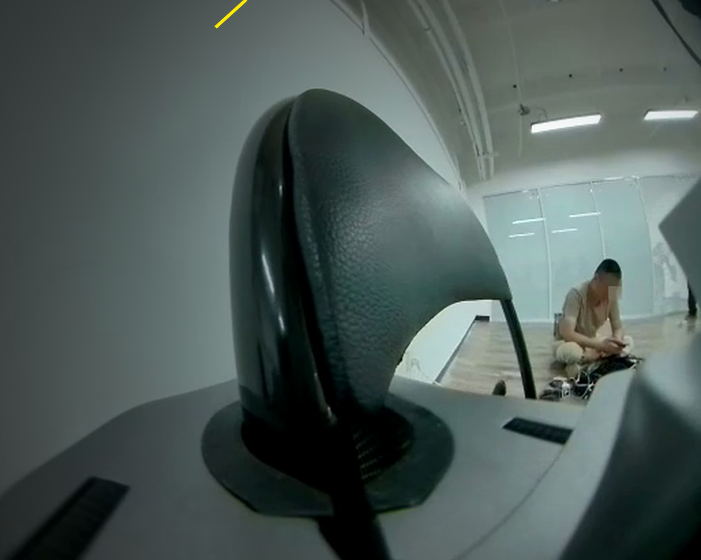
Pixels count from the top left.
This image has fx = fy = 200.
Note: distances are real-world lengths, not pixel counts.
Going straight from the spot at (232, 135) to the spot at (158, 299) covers 11 inches.
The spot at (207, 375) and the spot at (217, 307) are 4 inches apart.
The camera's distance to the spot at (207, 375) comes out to 9 inches.
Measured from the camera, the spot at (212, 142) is 9 inches away.
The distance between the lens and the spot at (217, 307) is 10 inches.
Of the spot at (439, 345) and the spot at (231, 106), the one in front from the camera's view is the spot at (231, 106).
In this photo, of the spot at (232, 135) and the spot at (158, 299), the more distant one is the spot at (232, 135).
